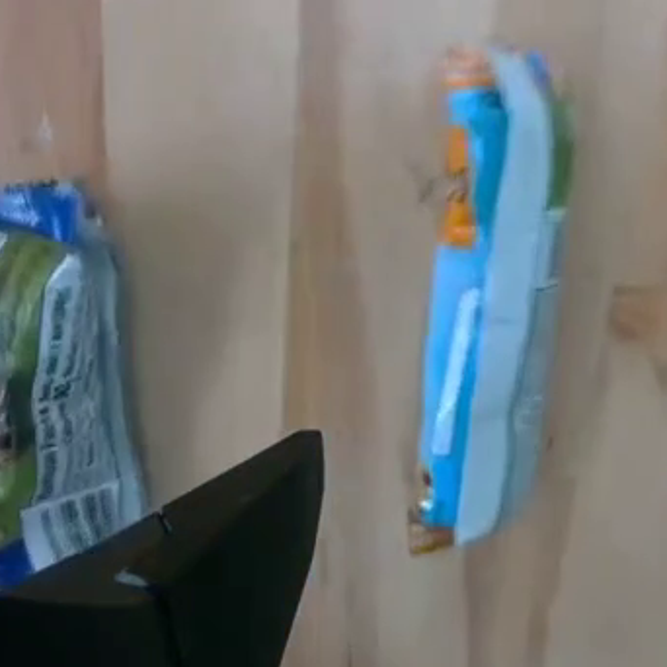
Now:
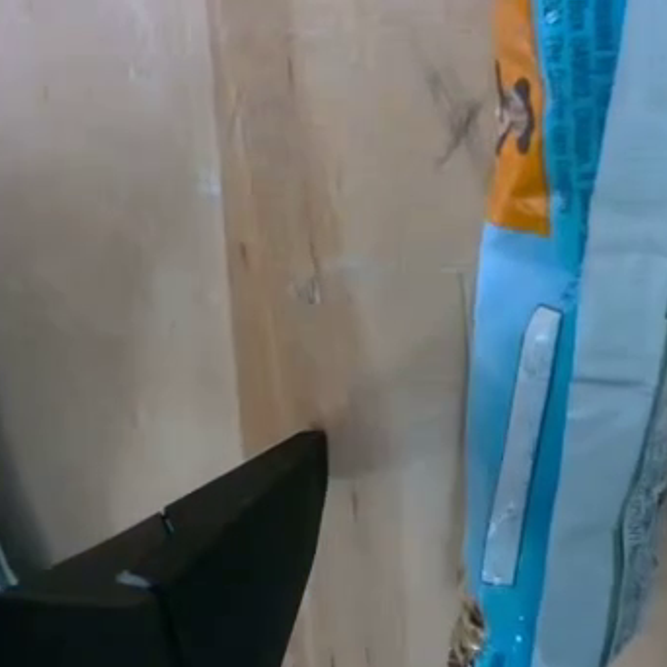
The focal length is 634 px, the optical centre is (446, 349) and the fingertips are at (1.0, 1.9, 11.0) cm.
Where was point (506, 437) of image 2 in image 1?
[446, 357]
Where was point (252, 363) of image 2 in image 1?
[296, 318]
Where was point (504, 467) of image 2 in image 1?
[446, 378]
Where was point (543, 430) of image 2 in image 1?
[468, 357]
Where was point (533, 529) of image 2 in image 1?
[460, 419]
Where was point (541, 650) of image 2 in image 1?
[463, 499]
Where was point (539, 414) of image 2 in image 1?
[466, 348]
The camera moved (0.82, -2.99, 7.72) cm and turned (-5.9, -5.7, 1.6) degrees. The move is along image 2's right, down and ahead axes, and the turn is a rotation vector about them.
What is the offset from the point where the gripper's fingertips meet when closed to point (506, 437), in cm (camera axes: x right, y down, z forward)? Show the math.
Match in image 1: (446, 357)
Lens distortion: small
Corrected for the turn = (446, 357) rotated by (5.9, 5.7, -1.6) degrees = (509, 290)
Shift in y = 290 - 437 = -147 px
Pixels from centre = 290 - 349 = -59 px
Depth = (focal length * move down - pixels from centre * move ahead) / shift = (634 * (-2.99) - (-59) * 7.72) / (-147) = (-1895.66 - (-455.48)) / (-147) = -1440.18 / (-147) = 9.8 cm
Right of the camera = (x - centre x) * depth / focal length = (506 - 446) * 9.8 / 634 = 0.9 cm
Down from the camera = (y - centre y) * depth / focal length = (437 - 349) * 9.8 / 634 = 1.4 cm
Offset = (right, down, depth) - fingertips = (0.9, 1.4, 9.8) - (1.0, 1.9, 11.0) = (-0.1, -0.5, -1.2) cm
Between the fingers? yes
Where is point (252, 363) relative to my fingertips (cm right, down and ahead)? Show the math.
Match in image 1: (296, 318)
Lens distortion: small
Corrected for the turn = (296, 318) rotated by (5.9, 5.7, -1.6) degrees = (358, 256)
Shift in y = 256 - 363 = -107 px
Pixels from centre = 256 - 349 = -93 px
Depth = (focal length * move down - pixels from centre * move ahead) / shift = (634 * (-2.99) - (-93) * 7.72) / (-107) = (-1895.66 - (-717.96)) / (-107) = -1177.7 / (-107) = 11.0 cm
Right of the camera = (x - centre x) * depth / focal length = (252 - 446) * 11.0 / 634 = -3.4 cm
Down from the camera = (y - centre y) * depth / focal length = (363 - 349) * 11.0 / 634 = 0.2 cm
Offset = (right, down, depth) - fingertips = (-3.4, 0.2, 11.0) - (1.0, 1.9, 11.0) = (-4.4, -1.7, 0.0) cm
Between the fingers? maybe
